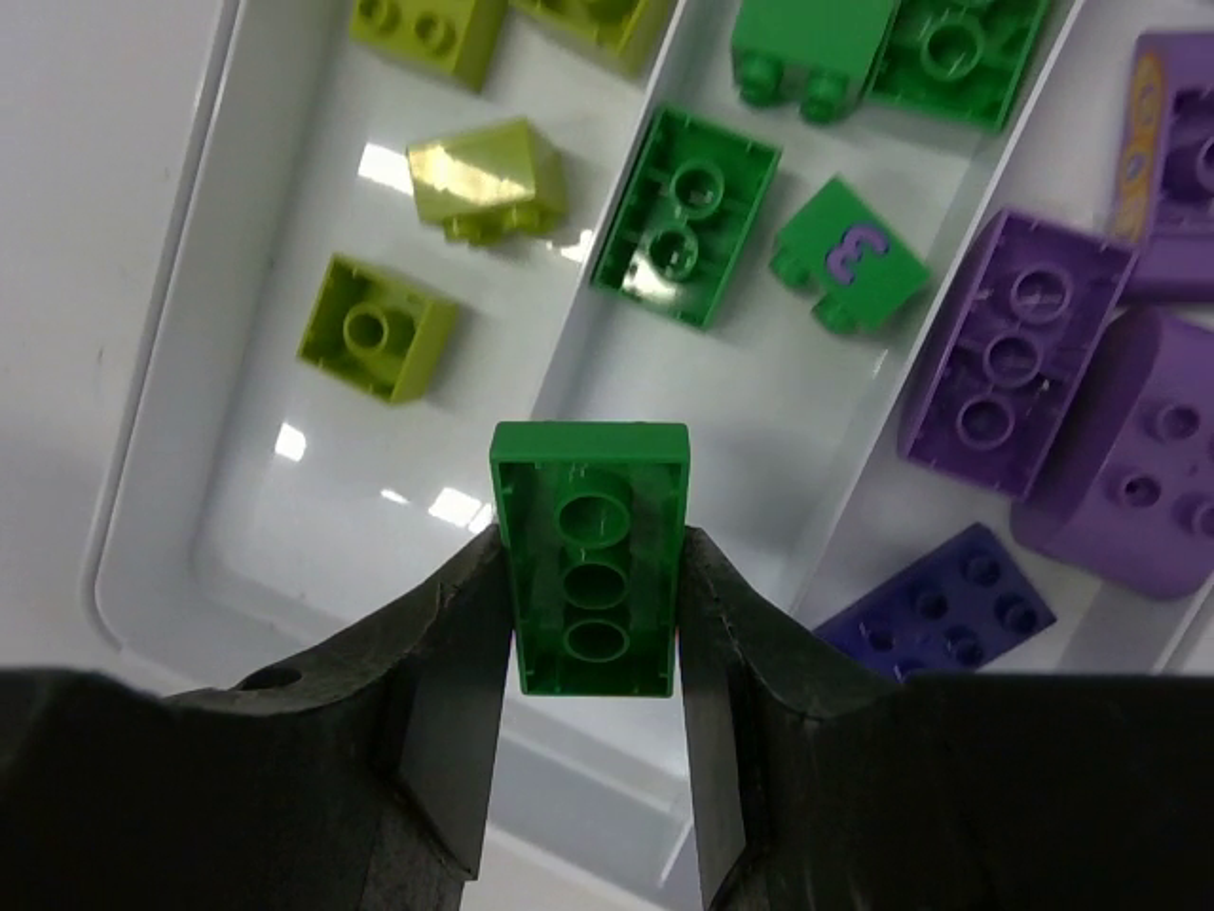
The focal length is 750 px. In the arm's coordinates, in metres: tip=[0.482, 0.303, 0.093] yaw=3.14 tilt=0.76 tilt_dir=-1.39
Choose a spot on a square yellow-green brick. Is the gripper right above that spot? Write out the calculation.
Square yellow-green brick: pixel (490, 181)
Going straight down, the gripper lands at: (595, 544)
Error right in the picture ≈ -0.033 m
Error up in the picture ≈ 0.080 m
Picture right, in the arm's axes = (cos(yaw), sin(yaw)) = (cos(3.14), sin(3.14)) = (-1.000, 0.002)
Picture up, in the arm's axes = (-sin(yaw), cos(yaw)) = (-0.002, -1.000)
Move = error right * picture right + error up * picture up = -0.033 * (-1.000, 0.002) + 0.080 * (-0.002, -1.000) = (0.033, -0.080) m
Goal = tip + move = (0.482, 0.303) + (0.033, -0.080) = (0.515, 0.223) m
Distance to move = sqrt(0.033^2 + (-0.080)^2) = 0.087 m
Lined up (within 0.02 m)? 0.087 >= 0.02, so no
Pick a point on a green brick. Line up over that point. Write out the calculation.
Green brick: pixel (592, 494)
Going straight down, the gripper lands at: (595, 544)
Error right in the picture ≈ 0.005 m
Error up in the picture ≈ 0.015 m
Picture right, in the arm's axes = (cos(yaw), sin(yaw)) = (cos(3.14), sin(3.14)) = (-1.000, 0.002)
Picture up, in the arm's axes = (-sin(yaw), cos(yaw)) = (-0.002, -1.000)
Move = error right * picture right + error up * picture up = 0.005 * (-1.000, 0.002) + 0.015 * (-0.002, -1.000) = (-0.005, -0.015) m
Goal = tip + move = (0.482, 0.303) + (-0.005, -0.015) = (0.477, 0.288) m
Distance to move = sqrt((-0.005)^2 + (-0.015)^2) = 0.016 m
Already lined up (within 0.02 m)? 0.016 < 0.02, so yes
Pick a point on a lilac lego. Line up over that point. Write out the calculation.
Lilac lego: pixel (1034, 293)
Going straight down, the gripper lands at: (595, 544)
Error right in the picture ≈ 0.096 m
Error up in the picture ≈ 0.052 m
Picture right, in the arm's axes = (cos(yaw), sin(yaw)) = (cos(3.14), sin(3.14)) = (-1.000, 0.002)
Picture up, in the arm's axes = (-sin(yaw), cos(yaw)) = (-0.002, -1.000)
Move = error right * picture right + error up * picture up = 0.096 * (-1.000, 0.002) + 0.052 * (-0.002, -1.000) = (-0.096, -0.052) m
Goal = tip + move = (0.482, 0.303) + (-0.096, -0.052) = (0.386, 0.251) m
Distance to move = sqrt((-0.096)^2 + (-0.052)^2) = 0.109 m
Already lined up (within 0.02 m)? 0.109 >= 0.02, so no
